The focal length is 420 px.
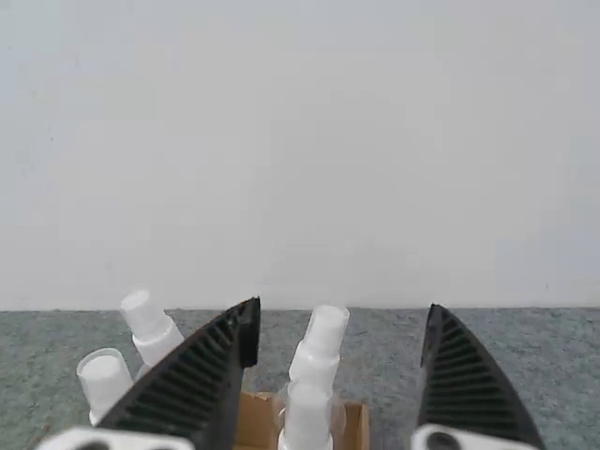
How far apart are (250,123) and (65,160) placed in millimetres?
159

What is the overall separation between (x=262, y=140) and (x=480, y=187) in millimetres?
199

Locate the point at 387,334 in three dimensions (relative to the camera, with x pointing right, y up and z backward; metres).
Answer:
(0.075, -0.102, -0.398)

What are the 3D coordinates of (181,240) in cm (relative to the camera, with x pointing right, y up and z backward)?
(-11.7, -1.3, -38.8)

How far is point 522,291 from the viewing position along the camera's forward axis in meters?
0.429

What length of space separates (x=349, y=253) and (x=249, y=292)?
4.09 inches

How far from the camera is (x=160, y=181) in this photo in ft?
1.206

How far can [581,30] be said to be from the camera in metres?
0.321

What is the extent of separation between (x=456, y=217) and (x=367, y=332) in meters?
0.136

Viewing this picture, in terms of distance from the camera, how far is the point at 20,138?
34.7cm

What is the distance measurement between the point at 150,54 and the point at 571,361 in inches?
16.69

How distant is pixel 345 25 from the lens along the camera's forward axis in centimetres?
32.3

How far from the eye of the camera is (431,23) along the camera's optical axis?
32.0 centimetres

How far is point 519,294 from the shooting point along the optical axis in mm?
431

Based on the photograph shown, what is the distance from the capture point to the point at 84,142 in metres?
0.352

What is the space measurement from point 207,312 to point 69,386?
0.417 feet

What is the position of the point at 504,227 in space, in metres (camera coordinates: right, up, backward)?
(0.184, -0.001, -0.398)

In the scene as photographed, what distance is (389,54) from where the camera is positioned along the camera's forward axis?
1.089ft
